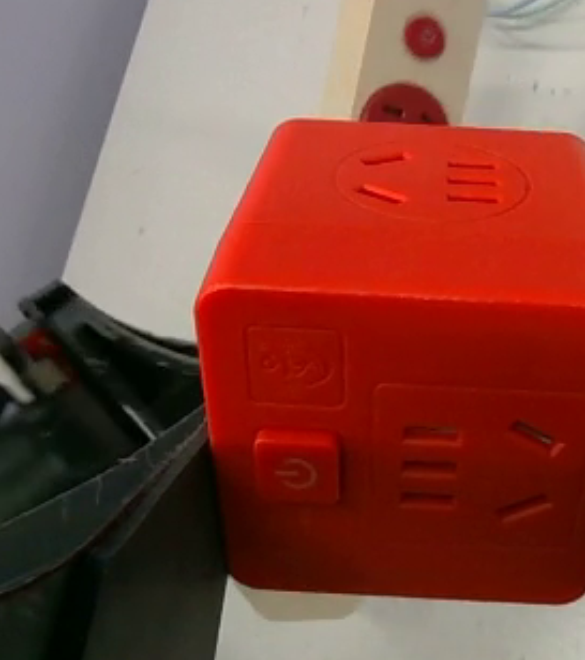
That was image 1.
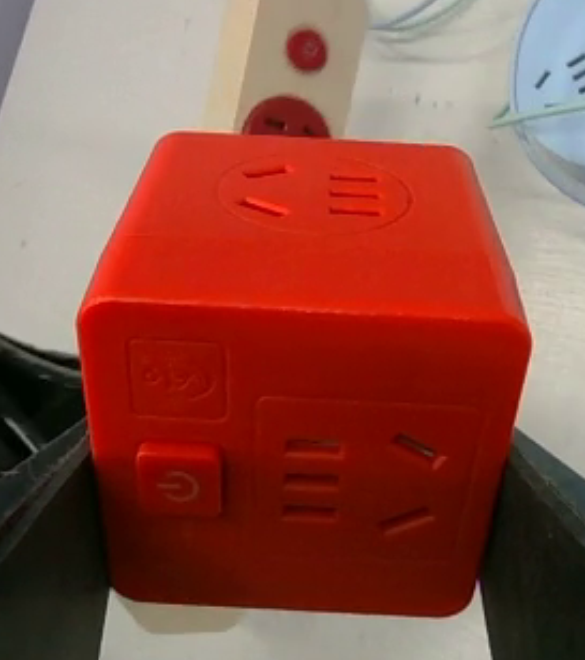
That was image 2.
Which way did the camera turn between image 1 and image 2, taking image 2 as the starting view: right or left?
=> left
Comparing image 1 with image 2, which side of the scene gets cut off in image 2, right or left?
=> left
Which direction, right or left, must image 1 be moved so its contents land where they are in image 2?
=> left
